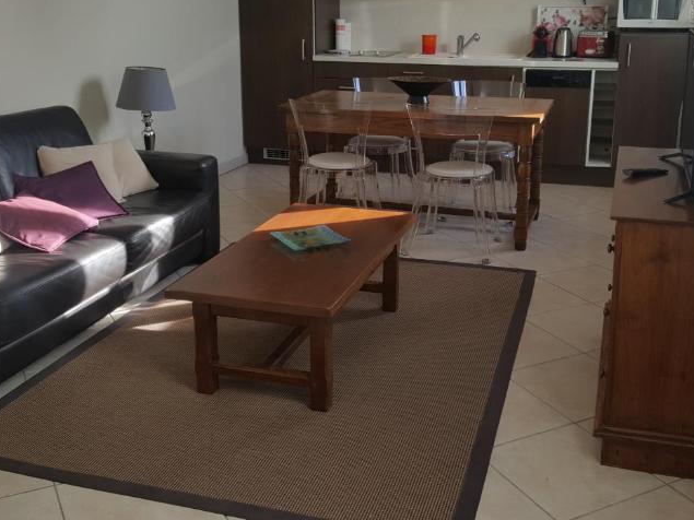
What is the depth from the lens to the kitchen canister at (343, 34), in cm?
708.2
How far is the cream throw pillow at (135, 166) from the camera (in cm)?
449.2
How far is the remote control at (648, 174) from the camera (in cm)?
326.0
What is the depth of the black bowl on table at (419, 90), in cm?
516.4
